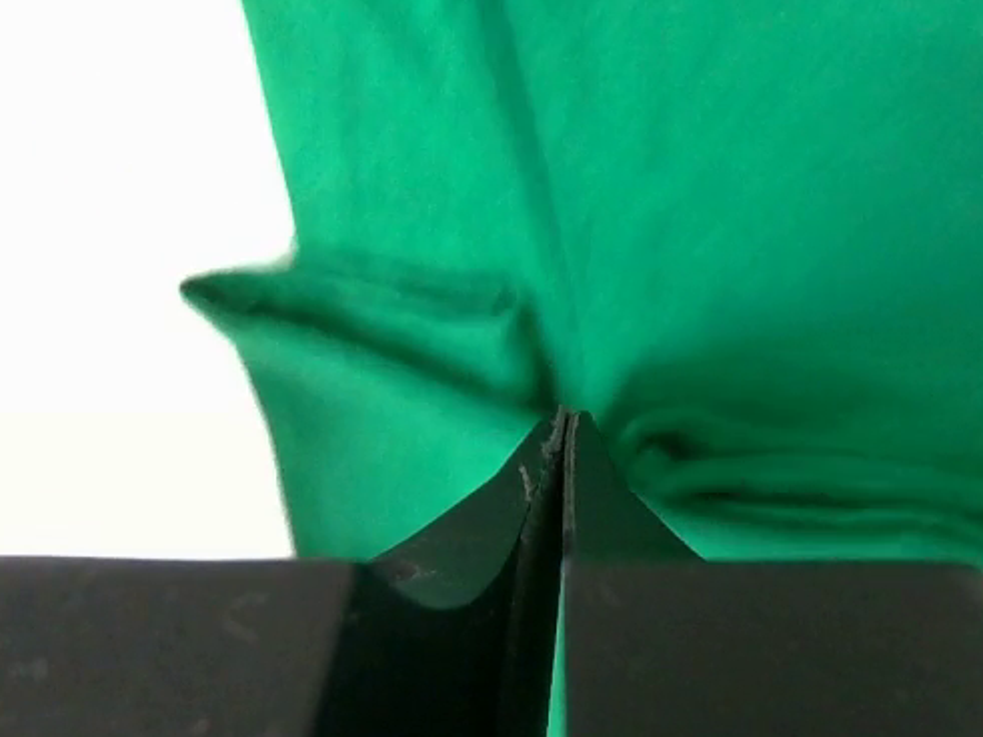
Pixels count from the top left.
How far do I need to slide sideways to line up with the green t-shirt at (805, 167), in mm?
Close to 41 mm to the right.
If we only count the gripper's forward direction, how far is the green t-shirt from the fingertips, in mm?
It's 26 mm.
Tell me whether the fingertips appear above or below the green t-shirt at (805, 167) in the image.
The fingertips appear below the green t-shirt at (805, 167) in the image.
